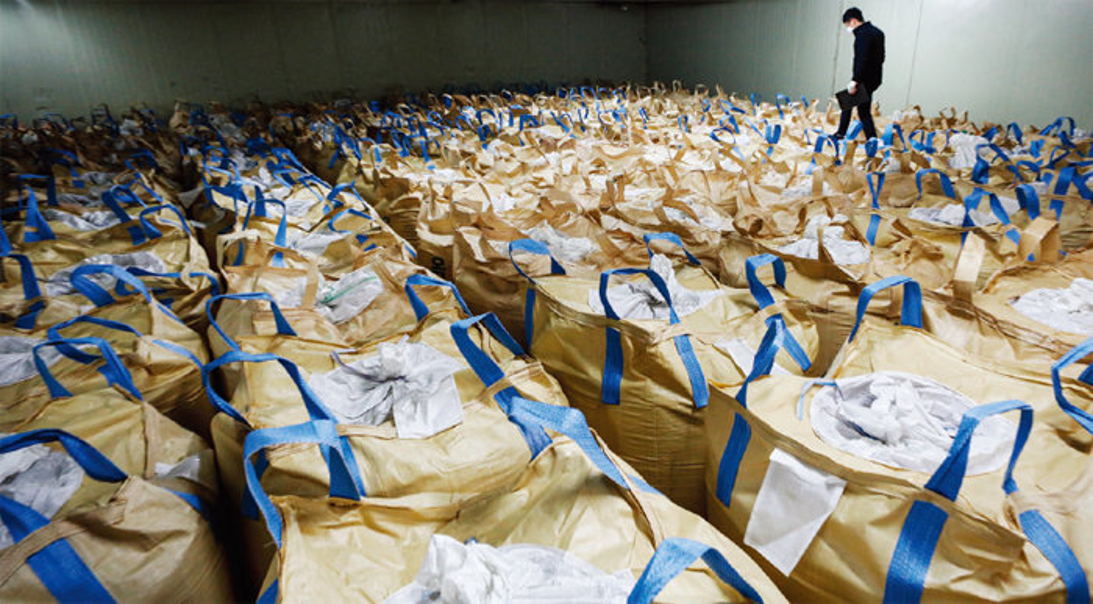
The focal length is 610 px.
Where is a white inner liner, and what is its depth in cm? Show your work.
Position in the image: (906, 422)
Endpoints: (812, 405), (1012, 444)
Size in pixels = √((1012 − 812)² + (444 − 405)²) = 204 px
Actual size ≈ 59.1 cm
Distance = focal length × actual size / size in pixels = 610 × 59.1 / 204 = 176.7 cm
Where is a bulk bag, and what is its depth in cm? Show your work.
Position in the image: (372, 433)
Endpoints: (213, 423), (562, 395)
Size in pixels = √((562 − 213)² + (423 − 395)²) = 350 px
Actual size ≈ 116.0 cm
Distance = focal length × actual size / size in pixels = 610 × 116.0 / 350 = 202.2 cm
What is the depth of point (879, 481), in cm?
149.4
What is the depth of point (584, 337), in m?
2.414
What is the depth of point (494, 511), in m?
1.587
